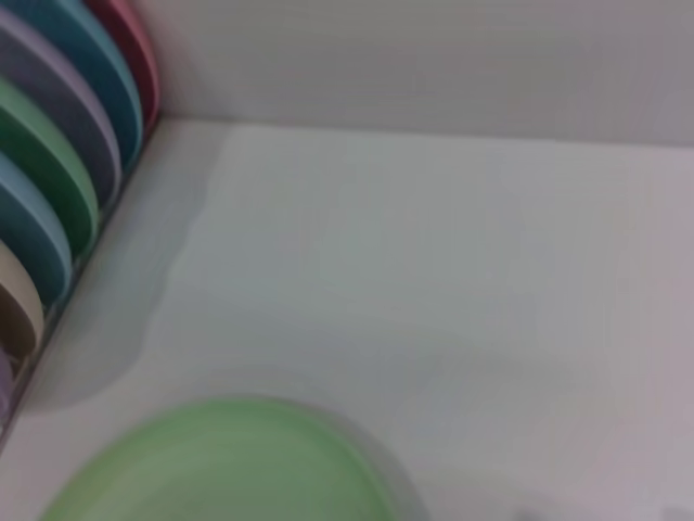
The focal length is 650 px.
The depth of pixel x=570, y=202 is 37.0 centimetres.
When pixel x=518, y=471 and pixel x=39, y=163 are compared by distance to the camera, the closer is pixel x=518, y=471.
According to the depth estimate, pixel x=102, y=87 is 39.9 centimetres from the camera.
